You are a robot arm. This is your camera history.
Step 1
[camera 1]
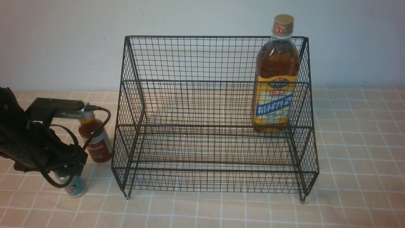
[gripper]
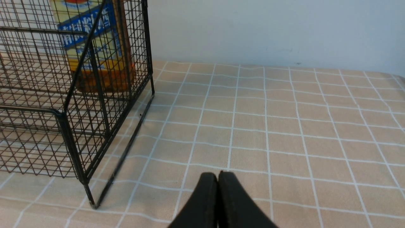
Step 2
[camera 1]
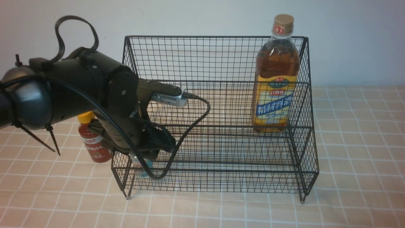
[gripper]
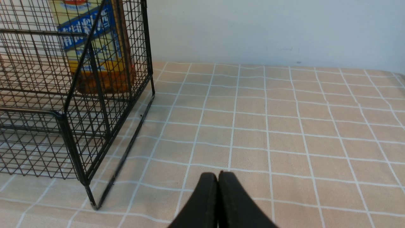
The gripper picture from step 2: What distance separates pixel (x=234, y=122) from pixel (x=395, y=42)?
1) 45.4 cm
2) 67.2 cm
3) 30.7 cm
1) 45.4 cm
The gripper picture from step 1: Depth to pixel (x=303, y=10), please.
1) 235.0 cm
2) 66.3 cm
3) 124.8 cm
2) 66.3 cm
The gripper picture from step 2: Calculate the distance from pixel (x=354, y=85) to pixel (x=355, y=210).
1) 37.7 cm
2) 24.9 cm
1) 37.7 cm
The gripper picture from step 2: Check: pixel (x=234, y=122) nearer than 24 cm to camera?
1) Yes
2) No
2) No
